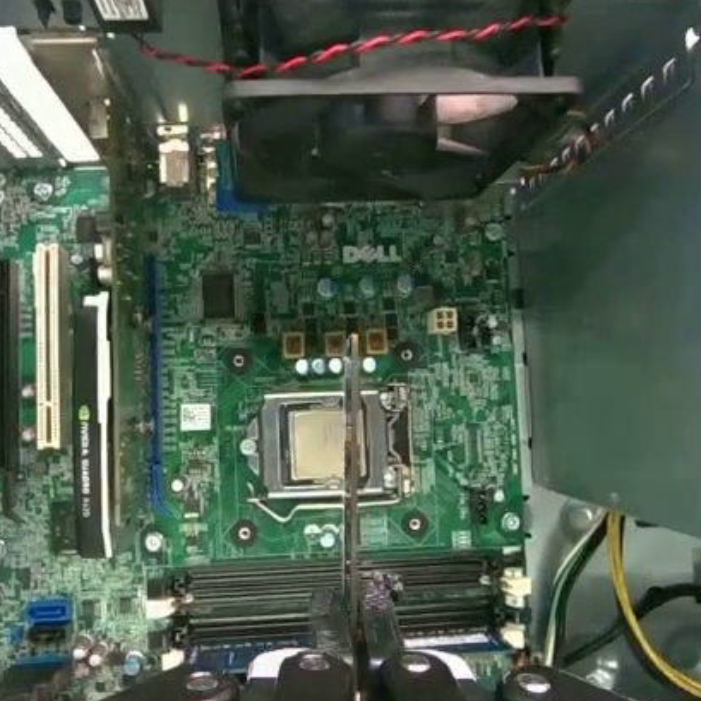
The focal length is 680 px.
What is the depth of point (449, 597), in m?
0.30
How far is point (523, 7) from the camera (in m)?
0.17
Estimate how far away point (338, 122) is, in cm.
19.8
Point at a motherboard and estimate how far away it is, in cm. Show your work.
Position in the image: (161, 324)
Opposite edges: (208, 134), (243, 670)
Apparent span = √((243 - 208)² + (670 - 134)²) = 537 px
Physical span ≈ 21.9 cm
Depth = focal length × physical span / apparent span = 680 × 21.9 / 537 = 27.7 cm
